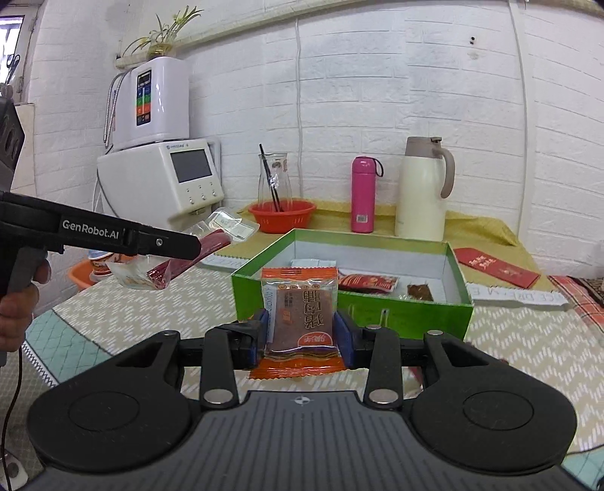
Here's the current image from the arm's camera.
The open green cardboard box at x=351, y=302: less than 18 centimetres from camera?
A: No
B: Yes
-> A
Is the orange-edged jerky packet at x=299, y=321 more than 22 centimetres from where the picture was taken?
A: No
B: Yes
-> A
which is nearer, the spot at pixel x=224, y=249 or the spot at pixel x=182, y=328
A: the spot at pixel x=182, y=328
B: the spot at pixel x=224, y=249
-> A
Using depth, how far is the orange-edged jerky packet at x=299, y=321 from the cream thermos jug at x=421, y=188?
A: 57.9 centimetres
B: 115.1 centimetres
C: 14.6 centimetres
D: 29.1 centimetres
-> A
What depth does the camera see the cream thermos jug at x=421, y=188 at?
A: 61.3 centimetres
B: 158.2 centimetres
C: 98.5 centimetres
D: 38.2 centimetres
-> A
